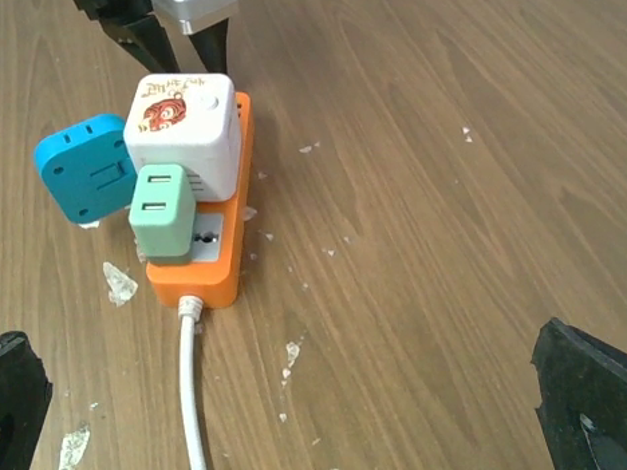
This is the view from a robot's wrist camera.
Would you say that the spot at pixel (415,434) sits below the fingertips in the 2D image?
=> yes
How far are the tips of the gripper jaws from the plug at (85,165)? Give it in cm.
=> 23.7
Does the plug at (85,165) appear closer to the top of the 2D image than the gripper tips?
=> yes
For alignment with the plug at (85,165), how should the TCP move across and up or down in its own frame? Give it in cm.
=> left by 11.6 / down by 5.2
